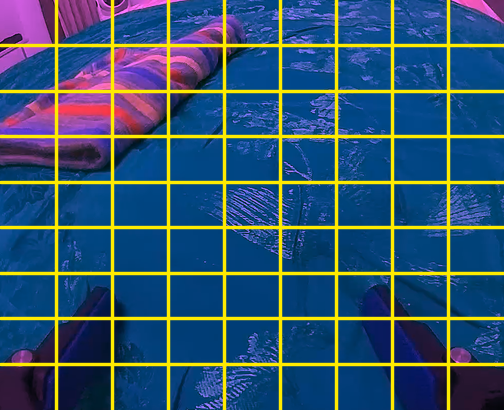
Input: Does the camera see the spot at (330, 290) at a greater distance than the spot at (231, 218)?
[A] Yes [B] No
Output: B
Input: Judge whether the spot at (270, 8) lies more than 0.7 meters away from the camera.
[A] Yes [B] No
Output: B
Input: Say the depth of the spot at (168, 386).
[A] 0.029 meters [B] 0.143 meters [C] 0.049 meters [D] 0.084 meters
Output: D
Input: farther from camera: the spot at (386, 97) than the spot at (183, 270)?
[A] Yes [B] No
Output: A
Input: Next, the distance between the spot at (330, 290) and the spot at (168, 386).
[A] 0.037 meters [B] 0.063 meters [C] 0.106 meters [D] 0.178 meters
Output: B
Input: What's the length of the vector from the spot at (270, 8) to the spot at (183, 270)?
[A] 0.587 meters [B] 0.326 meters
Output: A
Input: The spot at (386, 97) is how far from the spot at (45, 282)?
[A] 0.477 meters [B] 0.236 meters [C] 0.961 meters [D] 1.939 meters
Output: B
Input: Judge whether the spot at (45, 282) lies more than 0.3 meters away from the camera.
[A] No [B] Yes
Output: A
